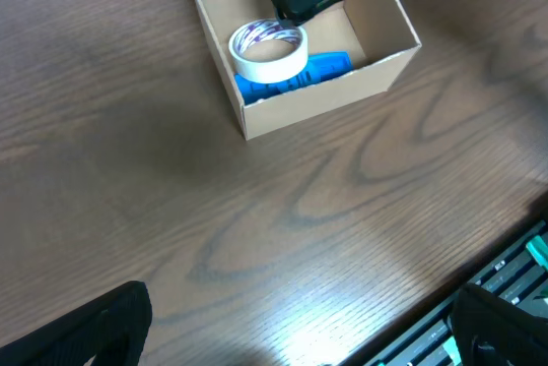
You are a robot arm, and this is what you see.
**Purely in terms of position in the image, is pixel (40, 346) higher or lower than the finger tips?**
lower

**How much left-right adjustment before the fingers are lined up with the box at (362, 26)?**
right by 79 millimetres

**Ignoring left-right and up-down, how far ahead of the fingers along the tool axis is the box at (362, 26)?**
387 millimetres

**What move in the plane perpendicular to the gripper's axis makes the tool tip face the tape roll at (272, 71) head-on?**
left by 30 millimetres, up by 24 millimetres

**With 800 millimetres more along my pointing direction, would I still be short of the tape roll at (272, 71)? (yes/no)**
no

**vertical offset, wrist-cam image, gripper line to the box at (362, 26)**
up by 68 millimetres

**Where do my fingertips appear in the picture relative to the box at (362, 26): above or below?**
below

